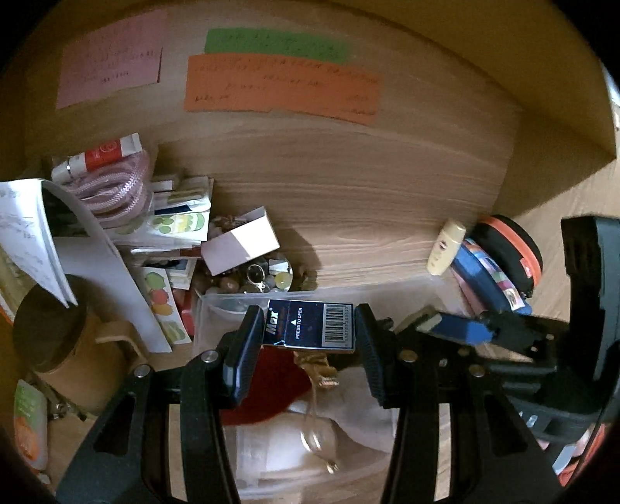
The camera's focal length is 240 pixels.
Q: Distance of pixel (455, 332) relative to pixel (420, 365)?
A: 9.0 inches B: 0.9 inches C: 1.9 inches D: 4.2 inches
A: D: 4.2 inches
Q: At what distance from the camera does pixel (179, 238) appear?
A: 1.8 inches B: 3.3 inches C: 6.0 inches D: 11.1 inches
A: C: 6.0 inches
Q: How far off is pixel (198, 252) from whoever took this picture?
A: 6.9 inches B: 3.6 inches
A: A: 6.9 inches
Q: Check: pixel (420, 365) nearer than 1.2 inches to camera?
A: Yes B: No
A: B: No
